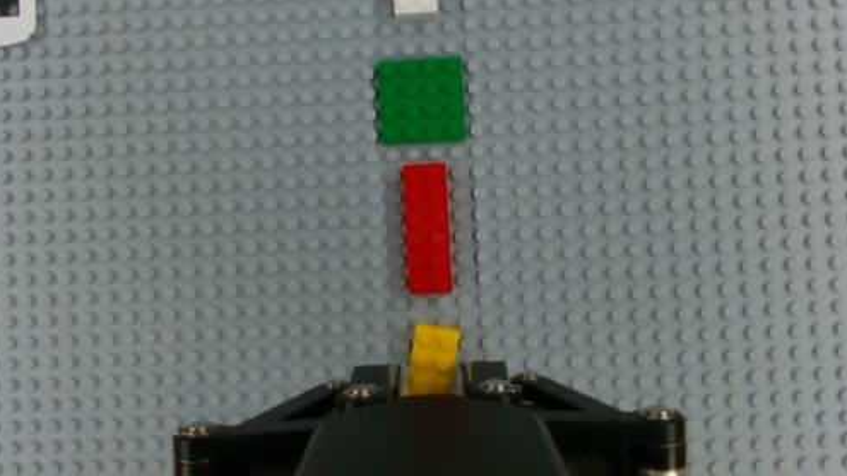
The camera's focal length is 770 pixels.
When the baseplate @ (141,201) is moved to the yellow block @ (437,339), does it go right or left in the photo?

Right

Robot gripper fingers open to 50mm: is the square green block @ (421,84) narrow enough to fit between them?

Yep

Toward the red block @ (425,175): must the baseplate @ (141,201) shift left or right in the frame?

Right

in this photo, which way does the baseplate @ (141,201) have to slide to end up at the square green block @ (421,84): right or left?

Right

For moving the square green block @ (421,84) to the baseplate @ (141,201), state the direction in the image: up or down.

Down

Which way in the image, up or down, should the robot move the baseplate @ (141,201) to put it at the yellow block @ (437,339)?

Down

Answer up or down. In the frame, which way is the red block @ (425,175) from the square green block @ (421,84)?

Down

Is the red block @ (425,175) too wide to fit in the gripper, which opens to 40mm?

Nope

